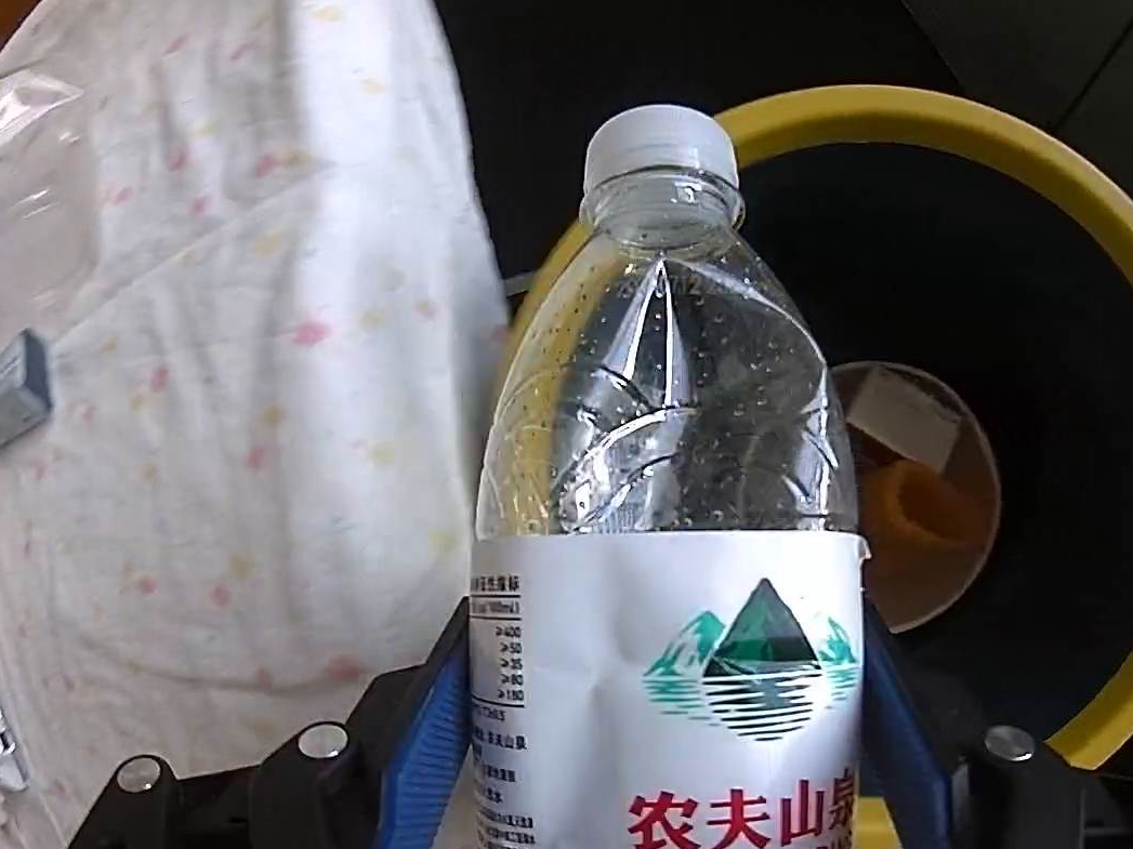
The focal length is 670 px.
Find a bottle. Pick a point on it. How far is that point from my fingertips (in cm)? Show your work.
Where the fingertips would meet: pixel (668, 631), depth ≈ 12.9 cm
Bottle: pixel (668, 557), depth ≈ 9.0 cm
Forward = object depth − fingertip depth = 9.0 − 12.9 = -3.9 cm
Right of the fingertips ≈ 0.0 cm
Down from the fingertips ≈ -2.2 cm
Straight-line distance = √(forward² + right² + down²) = √((-3.9)² + 0.0² + (-2.2)²) = 4.5 cm
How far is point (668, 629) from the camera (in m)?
0.088
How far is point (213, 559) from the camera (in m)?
0.155
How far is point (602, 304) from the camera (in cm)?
11.1
